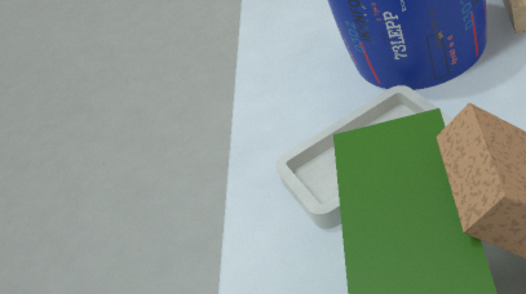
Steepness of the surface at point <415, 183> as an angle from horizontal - 0°
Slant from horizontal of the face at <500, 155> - 49°
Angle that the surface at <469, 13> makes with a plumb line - 3°
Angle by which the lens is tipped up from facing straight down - 51°
